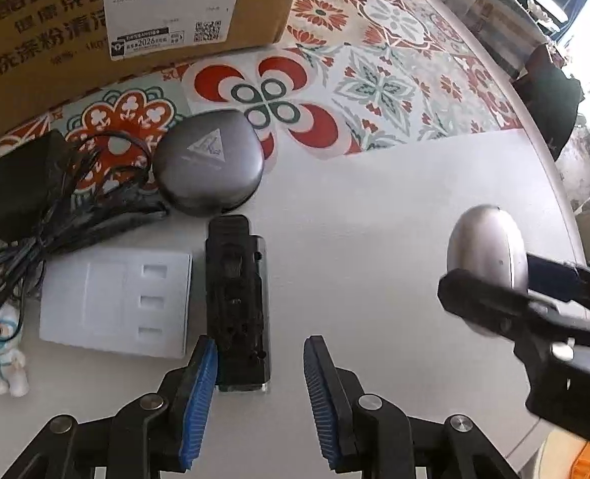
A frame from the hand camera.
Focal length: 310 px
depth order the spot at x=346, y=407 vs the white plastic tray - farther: The white plastic tray.
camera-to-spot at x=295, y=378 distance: 5.7 inches.
